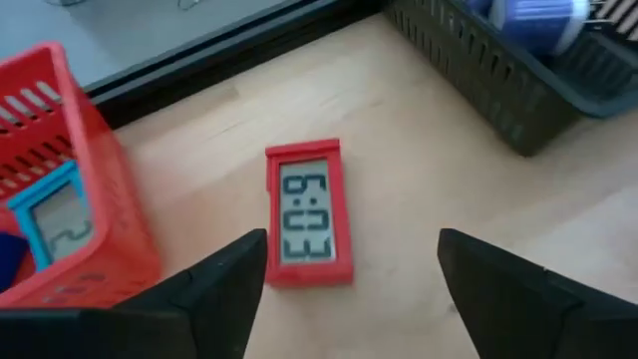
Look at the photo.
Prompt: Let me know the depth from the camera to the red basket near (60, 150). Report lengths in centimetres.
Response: 16.3 cm.

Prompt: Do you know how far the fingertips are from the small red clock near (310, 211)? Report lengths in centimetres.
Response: 3.1 cm.

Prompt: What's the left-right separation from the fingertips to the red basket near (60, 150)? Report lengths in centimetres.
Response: 14.3 cm left.

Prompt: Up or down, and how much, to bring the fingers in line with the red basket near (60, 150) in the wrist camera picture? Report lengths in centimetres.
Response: 1.6 cm up.

